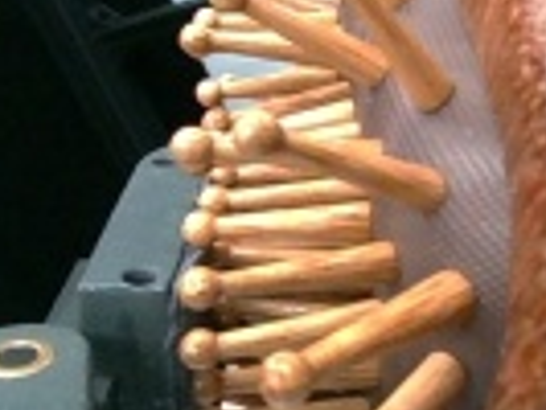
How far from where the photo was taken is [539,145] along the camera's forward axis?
64 mm

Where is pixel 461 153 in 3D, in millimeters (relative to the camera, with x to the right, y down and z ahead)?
(17, -5, 79)

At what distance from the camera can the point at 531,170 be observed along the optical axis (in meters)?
0.06

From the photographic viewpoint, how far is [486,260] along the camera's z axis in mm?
75

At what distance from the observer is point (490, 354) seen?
74mm

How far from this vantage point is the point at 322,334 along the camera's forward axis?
3.24 inches

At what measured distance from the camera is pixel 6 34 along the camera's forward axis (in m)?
1.49

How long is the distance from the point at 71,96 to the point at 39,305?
0.37 m

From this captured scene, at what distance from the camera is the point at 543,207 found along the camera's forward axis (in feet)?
0.21

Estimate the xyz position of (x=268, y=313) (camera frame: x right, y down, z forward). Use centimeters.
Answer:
(0.0, 1.0, 8.7)

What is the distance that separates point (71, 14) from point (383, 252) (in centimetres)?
143.1

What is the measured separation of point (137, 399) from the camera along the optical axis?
3.28 inches

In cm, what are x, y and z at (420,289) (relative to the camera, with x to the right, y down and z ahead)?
(1.3, 0.7, 7.8)

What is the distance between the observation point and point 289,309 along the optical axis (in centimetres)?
8.7

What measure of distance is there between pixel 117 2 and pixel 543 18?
1454mm
